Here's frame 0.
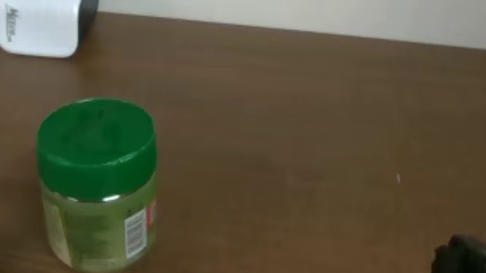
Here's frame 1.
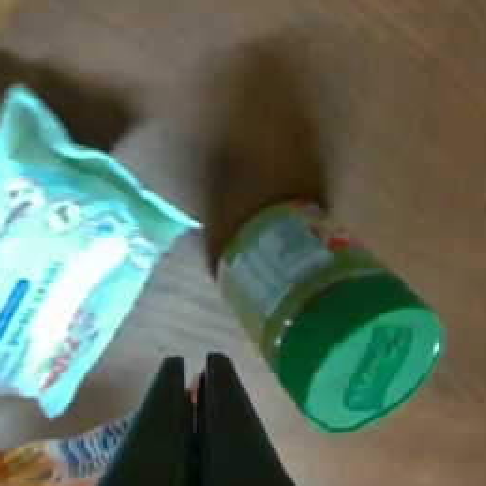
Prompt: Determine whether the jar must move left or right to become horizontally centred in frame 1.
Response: left

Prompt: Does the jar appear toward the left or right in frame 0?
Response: left

